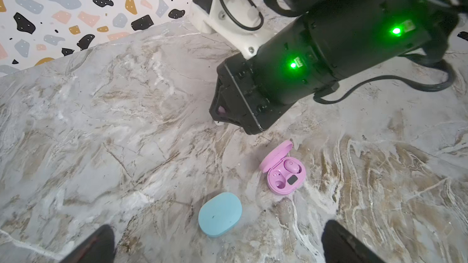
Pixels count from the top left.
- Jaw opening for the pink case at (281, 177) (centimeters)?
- about 5.3 centimeters
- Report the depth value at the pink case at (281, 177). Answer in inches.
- about 11.8 inches
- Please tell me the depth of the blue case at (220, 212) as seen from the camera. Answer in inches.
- about 10.6 inches
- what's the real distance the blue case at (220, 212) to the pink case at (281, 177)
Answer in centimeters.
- about 9.8 centimeters
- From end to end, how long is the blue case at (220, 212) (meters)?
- about 0.058 meters
